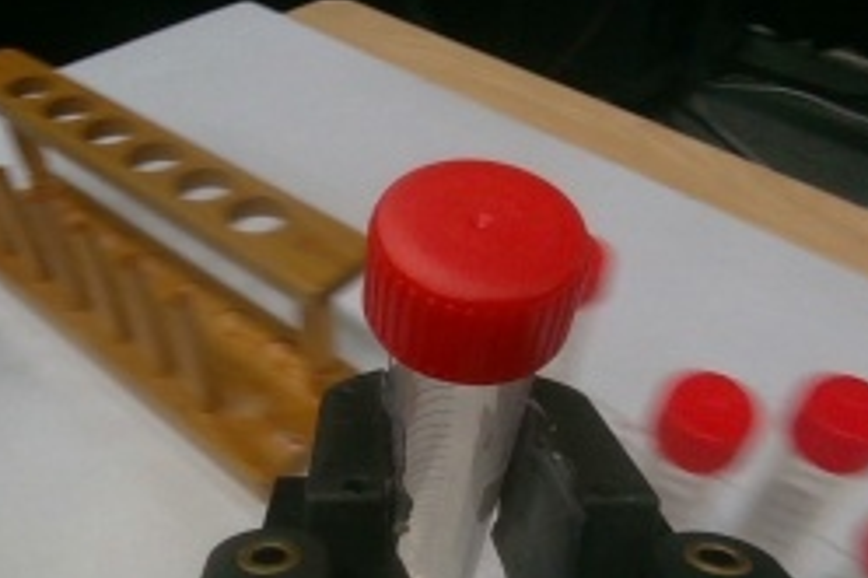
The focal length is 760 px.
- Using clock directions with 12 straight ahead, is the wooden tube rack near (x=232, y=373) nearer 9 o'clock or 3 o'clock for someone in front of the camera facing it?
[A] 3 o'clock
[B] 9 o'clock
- [A] 3 o'clock
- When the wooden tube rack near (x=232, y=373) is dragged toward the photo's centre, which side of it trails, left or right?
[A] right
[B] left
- [B] left
